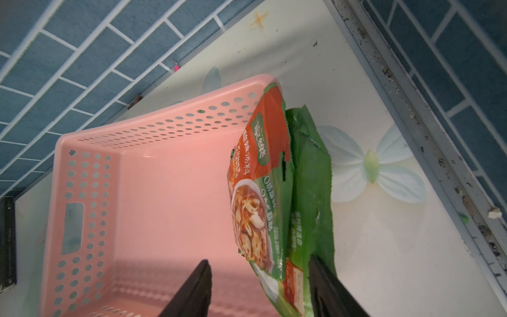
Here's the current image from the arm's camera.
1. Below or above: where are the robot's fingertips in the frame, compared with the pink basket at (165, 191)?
Below.
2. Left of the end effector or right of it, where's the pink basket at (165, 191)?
Left.
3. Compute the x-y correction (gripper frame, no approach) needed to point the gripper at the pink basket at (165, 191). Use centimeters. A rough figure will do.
Left 15 centimeters, down 8 centimeters.
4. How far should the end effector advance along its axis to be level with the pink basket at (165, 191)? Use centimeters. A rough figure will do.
17 centimeters.
